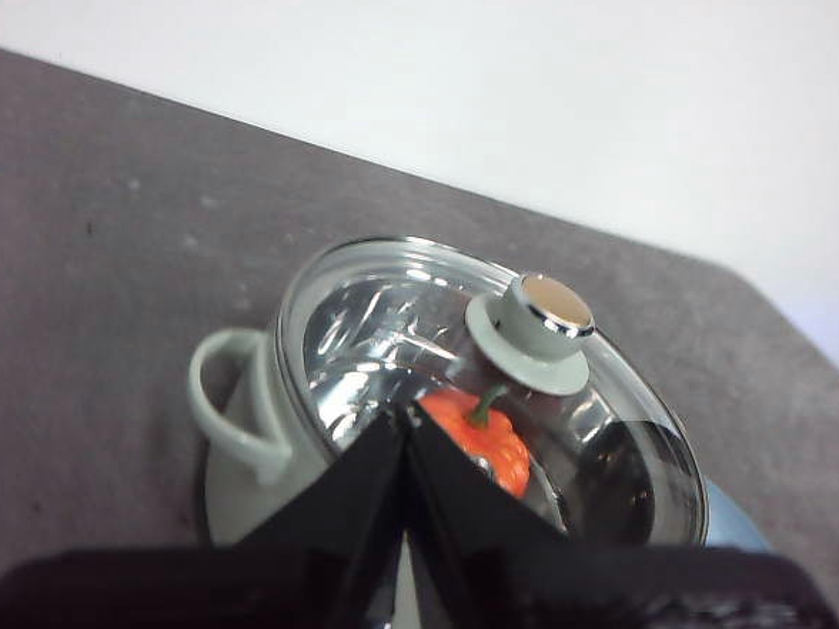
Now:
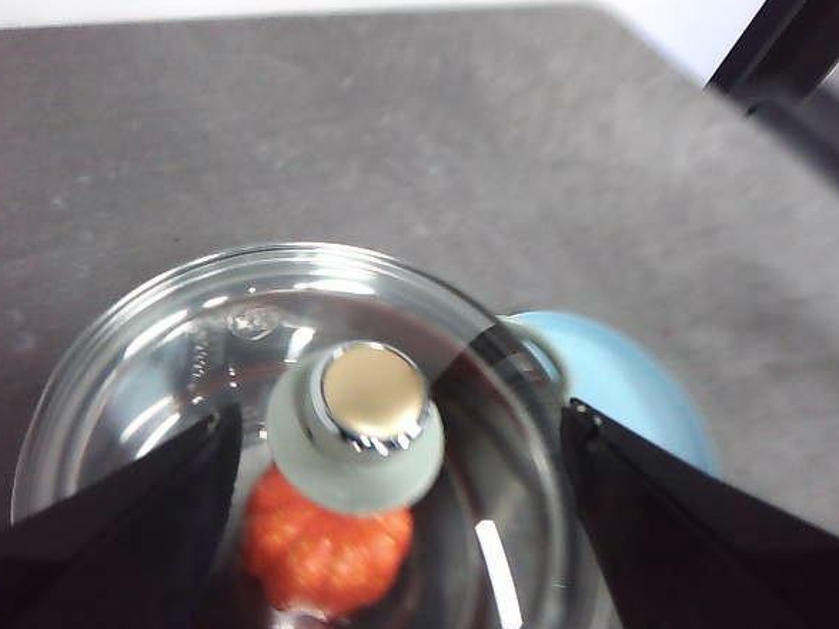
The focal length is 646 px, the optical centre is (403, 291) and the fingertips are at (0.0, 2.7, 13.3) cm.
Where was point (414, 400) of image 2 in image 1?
[579, 320]
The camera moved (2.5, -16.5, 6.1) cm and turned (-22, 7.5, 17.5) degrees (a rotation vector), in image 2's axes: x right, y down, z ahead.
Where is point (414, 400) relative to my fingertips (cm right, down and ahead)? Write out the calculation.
Same point in image 1: (579, 320)
Lens distortion: small
With the camera's turn undone = (579, 320) rotated by (22, -7.5, -17.5) degrees = (462, 24)
Parallax in y = 24 - 400 = -376 px
Pixels from centre = 24 - 291 = -267 px
Depth = (focal length × move down - pixels from centre × move ahead) / parallax = (646 × (-16.5) - (-267) × 6.1) / (-376) = (-10659 - (-1628.7)) / (-376) = -9030.3 / (-376) = 24.0 cm
Right of the camera = (x - centre x) × depth / focal length = (414 - 403) × 24.0 / 646 = 0.4 cm
Down from the camera = (y - centre y) × depth / focal length = (400 - 291) × 24.0 / 646 = 4.0 cm
Offset = (right, down, depth) - fingertips = (0.4, 4.0, 24.0) - (0.0, 2.7, 13.3) = (0.4, 1.3, 10.7) cm
If I closed now, would that point be between the fingertips? no
